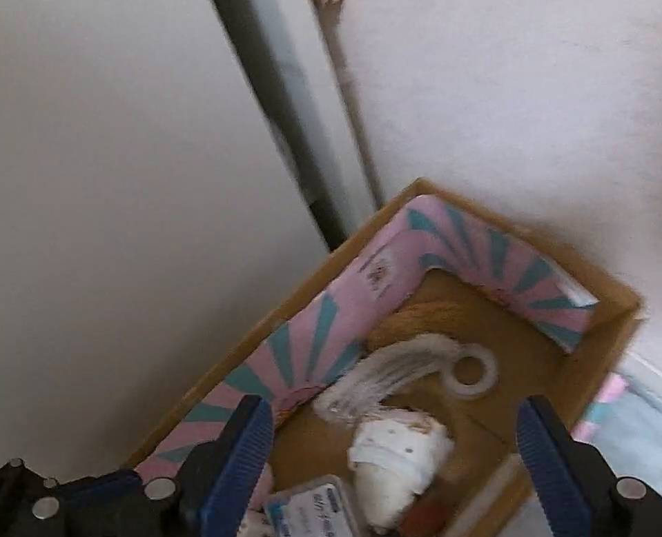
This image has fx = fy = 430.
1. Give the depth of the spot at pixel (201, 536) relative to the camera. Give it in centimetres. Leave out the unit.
6.5
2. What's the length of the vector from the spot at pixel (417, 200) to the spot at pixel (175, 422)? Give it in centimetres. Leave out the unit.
21.3
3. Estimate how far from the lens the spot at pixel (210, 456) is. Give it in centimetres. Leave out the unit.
8.8
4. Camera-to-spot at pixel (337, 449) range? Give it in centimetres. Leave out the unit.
28.9
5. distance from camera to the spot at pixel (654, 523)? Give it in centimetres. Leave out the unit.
5.0
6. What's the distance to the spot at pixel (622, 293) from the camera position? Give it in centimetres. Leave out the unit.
19.6
